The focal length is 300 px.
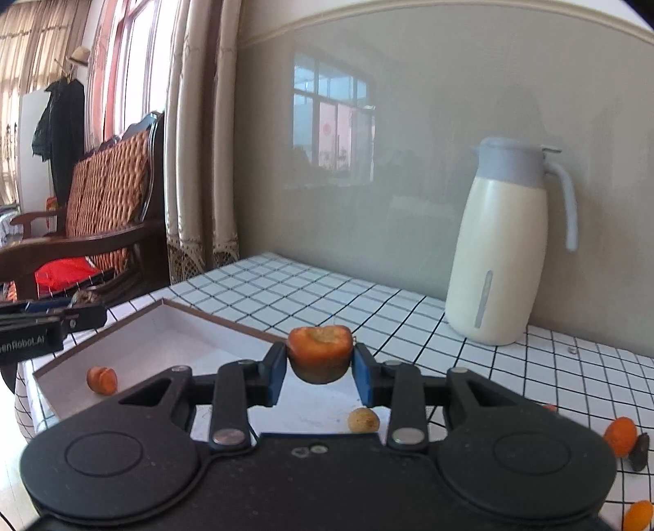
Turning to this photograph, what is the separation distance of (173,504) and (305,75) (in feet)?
2.310

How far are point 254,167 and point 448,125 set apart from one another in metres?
0.465

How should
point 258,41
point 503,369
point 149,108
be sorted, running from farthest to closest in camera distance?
1. point 149,108
2. point 258,41
3. point 503,369

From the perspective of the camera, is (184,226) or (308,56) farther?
(184,226)

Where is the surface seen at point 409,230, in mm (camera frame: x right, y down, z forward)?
(158, -87, 529)

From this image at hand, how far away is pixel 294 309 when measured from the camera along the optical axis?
1.546 feet

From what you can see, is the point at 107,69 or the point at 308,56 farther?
the point at 107,69

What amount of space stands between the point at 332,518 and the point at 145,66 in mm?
1769

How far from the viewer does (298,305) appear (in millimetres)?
487

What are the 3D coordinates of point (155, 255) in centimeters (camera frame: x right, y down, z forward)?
(-47.5, -7.0, 78.0)

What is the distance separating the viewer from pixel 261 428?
0.249 meters

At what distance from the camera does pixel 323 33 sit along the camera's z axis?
1.629 ft

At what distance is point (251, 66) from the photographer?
2.043ft

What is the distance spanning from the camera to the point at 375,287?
1.817ft

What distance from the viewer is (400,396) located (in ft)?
0.251

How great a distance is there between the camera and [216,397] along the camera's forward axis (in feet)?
0.238

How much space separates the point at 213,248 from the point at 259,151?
0.873ft

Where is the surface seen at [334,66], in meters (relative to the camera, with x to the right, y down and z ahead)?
(0.026, -0.432, 0.510)

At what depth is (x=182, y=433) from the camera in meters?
0.054

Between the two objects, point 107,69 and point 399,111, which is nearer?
point 399,111

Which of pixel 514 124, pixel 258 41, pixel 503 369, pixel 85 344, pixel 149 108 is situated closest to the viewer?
pixel 85 344

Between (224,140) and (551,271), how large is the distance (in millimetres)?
721

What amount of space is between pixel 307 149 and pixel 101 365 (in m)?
0.548
